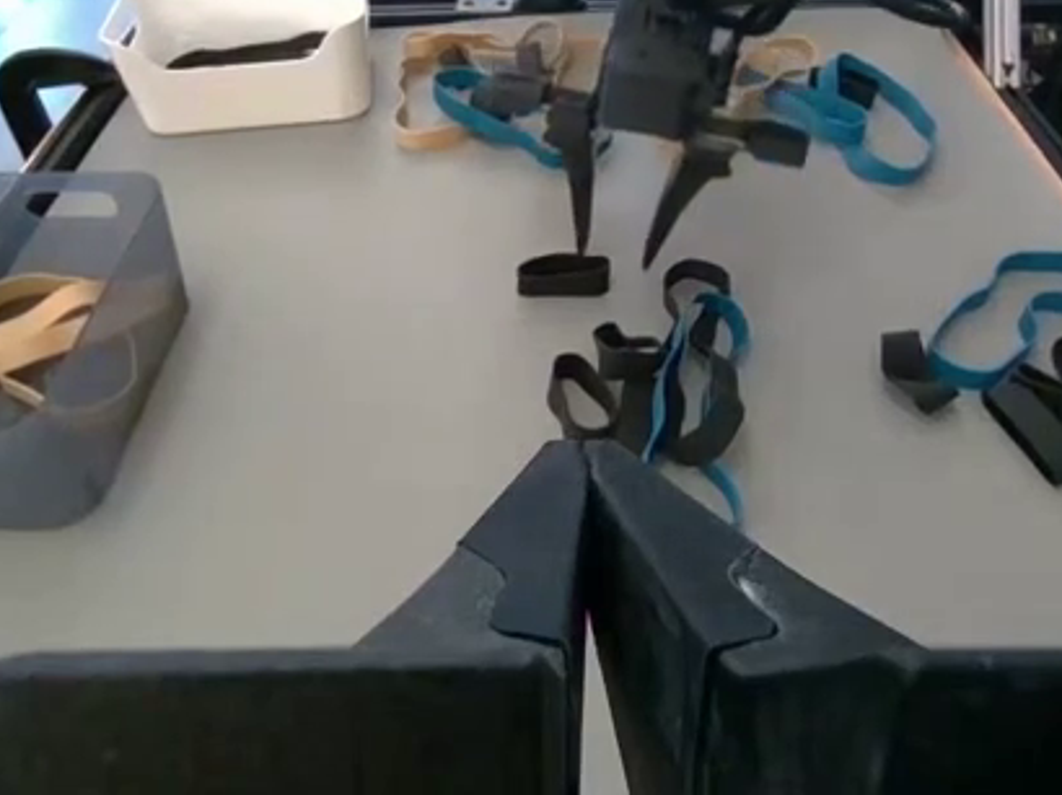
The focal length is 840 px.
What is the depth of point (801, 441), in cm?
42.3
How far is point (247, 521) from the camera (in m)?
0.403
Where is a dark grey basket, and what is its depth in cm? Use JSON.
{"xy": [3, 467], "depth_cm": 36.7}
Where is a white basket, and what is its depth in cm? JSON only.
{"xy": [192, 6], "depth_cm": 71.9}
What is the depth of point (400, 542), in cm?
39.2
